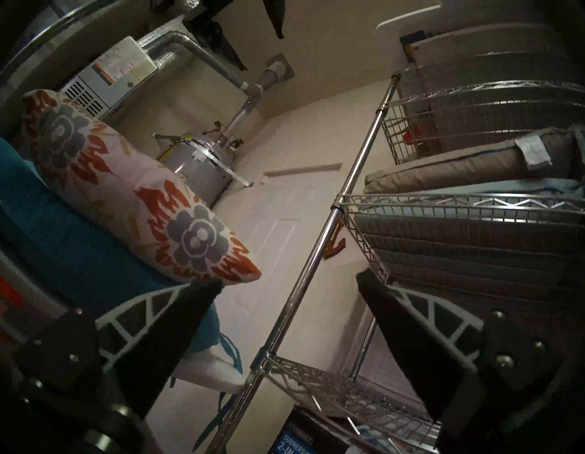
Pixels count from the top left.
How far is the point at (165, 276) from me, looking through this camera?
10.6 inches

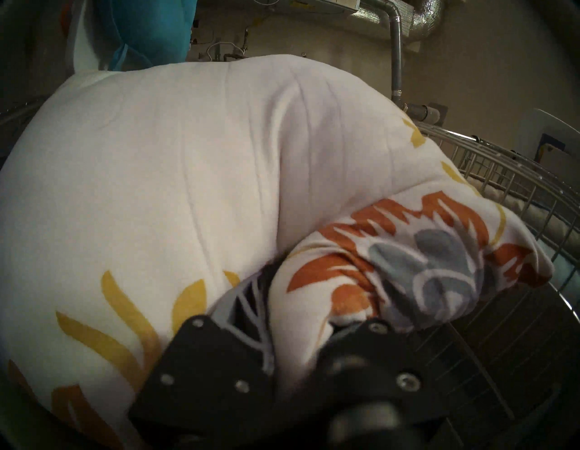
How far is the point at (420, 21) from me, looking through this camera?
65.0 inches

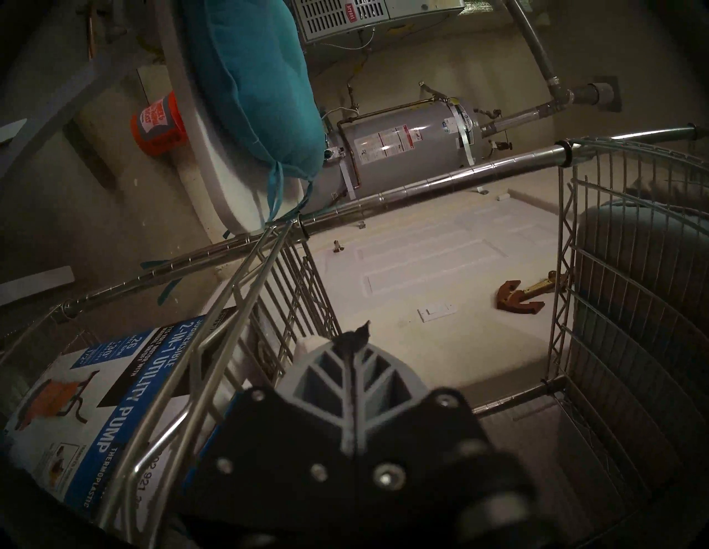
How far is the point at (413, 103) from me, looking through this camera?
74.0 inches

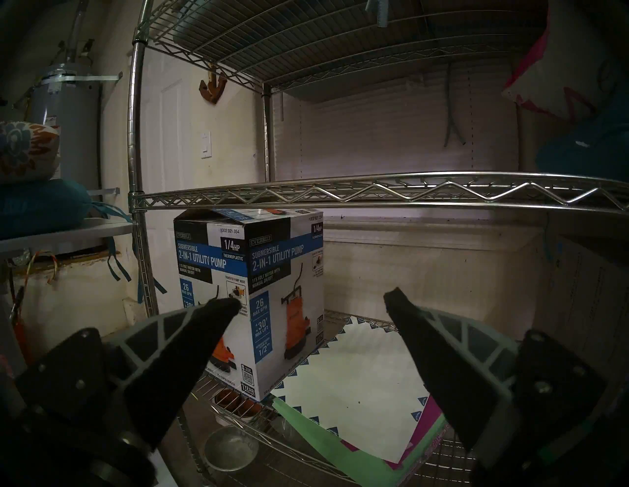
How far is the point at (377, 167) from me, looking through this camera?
30.6 inches

